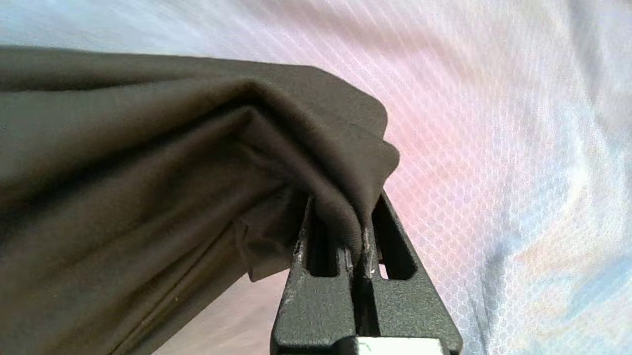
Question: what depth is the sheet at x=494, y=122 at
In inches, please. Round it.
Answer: 9 inches

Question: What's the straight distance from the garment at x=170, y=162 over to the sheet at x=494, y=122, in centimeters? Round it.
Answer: 22 centimeters

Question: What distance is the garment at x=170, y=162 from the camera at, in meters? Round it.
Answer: 0.14 meters

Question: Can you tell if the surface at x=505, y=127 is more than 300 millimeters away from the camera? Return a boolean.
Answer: False

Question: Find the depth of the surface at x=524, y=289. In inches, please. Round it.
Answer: 9 inches

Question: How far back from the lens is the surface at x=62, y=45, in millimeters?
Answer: 133 millimeters

